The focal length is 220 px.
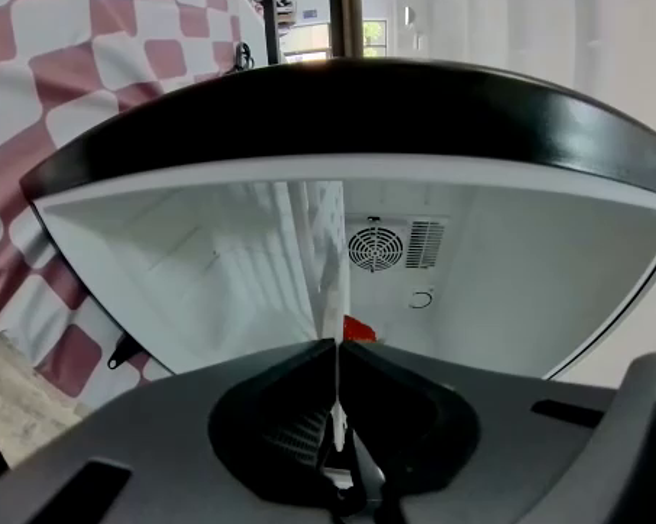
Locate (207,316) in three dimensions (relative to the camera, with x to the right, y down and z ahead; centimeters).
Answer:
(-18.5, 8.7, 31.6)

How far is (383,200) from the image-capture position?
0.27 metres

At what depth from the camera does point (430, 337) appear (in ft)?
1.23

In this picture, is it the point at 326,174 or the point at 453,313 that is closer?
the point at 326,174

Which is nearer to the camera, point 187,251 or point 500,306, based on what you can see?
point 500,306

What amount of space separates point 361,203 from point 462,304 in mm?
210

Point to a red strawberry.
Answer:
[359,330]

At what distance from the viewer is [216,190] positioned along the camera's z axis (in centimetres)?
28.6

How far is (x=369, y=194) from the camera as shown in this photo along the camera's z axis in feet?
0.86

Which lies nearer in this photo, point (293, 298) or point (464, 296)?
point (464, 296)

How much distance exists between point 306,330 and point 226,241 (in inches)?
8.65

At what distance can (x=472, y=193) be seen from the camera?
0.776 ft

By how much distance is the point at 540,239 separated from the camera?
5.47 inches

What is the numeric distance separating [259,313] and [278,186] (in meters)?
0.28

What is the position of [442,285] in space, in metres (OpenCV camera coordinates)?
(0.194, 0.044, 0.346)

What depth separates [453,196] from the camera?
24.4 cm

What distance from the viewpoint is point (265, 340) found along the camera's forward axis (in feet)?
1.34

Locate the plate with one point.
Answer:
(326, 275)

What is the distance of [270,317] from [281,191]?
27.0 centimetres
